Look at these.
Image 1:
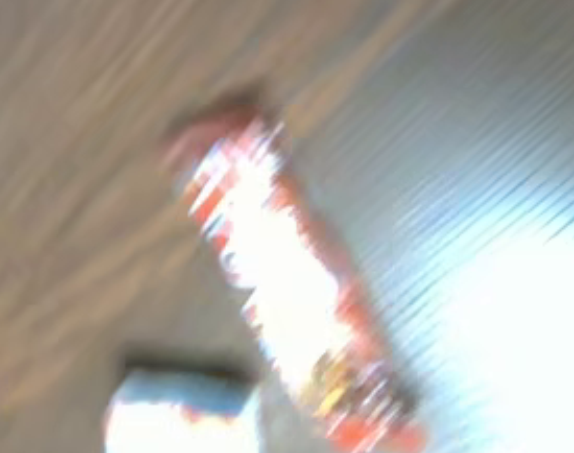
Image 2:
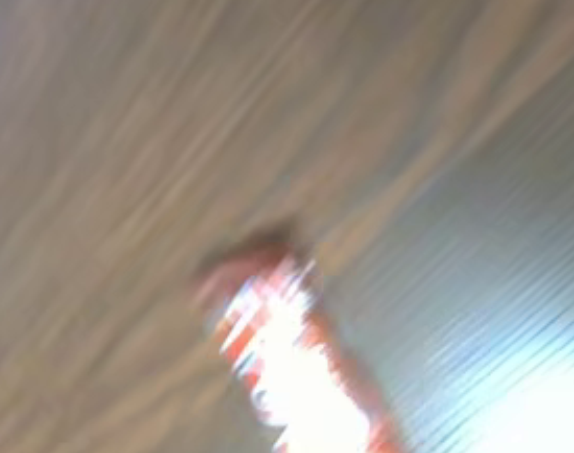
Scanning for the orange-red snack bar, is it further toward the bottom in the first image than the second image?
No

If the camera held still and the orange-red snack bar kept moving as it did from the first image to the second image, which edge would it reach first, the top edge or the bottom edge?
The bottom edge

